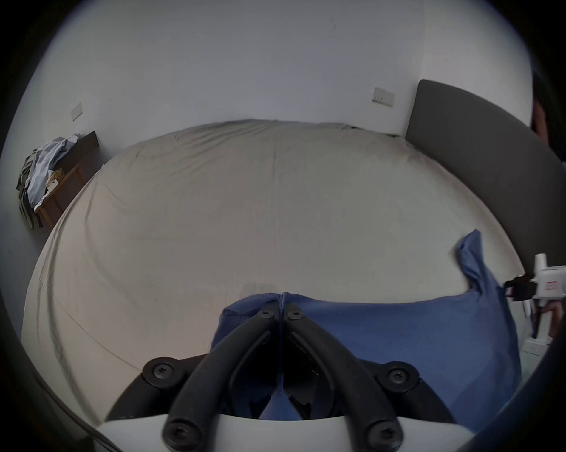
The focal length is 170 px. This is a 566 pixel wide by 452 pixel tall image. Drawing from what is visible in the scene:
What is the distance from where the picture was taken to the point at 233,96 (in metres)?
0.726

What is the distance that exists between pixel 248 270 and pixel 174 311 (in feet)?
0.399

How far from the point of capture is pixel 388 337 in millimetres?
153

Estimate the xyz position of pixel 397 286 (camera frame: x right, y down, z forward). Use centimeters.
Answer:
(17.8, 9.4, 21.5)

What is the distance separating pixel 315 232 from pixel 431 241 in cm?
27.4

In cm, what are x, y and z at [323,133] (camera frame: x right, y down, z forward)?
(19.3, -44.3, 71.8)

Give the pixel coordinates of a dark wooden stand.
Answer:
(83, 151)

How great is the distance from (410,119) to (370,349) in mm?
1349

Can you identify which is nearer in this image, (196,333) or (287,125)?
(196,333)

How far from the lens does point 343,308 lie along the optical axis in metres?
0.187

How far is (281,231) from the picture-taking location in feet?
0.936

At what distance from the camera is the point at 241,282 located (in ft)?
0.717

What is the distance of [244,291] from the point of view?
20.9 centimetres

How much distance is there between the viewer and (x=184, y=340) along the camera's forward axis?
0.508 ft

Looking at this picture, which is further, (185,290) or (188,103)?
(188,103)

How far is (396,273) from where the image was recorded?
0.231m

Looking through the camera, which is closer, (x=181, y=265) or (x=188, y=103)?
(x=181, y=265)

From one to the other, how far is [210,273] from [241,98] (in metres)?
0.932
